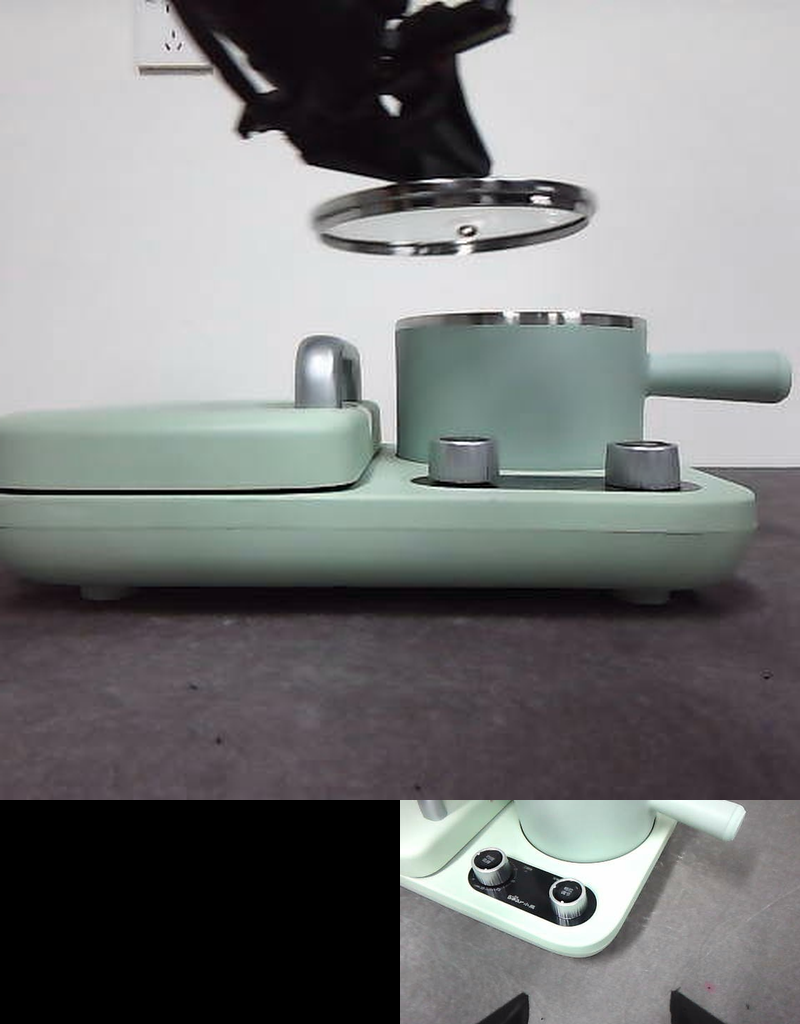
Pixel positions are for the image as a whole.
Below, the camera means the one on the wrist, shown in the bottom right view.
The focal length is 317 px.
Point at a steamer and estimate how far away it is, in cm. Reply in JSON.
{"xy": [585, 817], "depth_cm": 28.0}
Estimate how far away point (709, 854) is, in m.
0.409
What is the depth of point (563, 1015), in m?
0.297
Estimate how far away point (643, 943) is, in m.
0.338
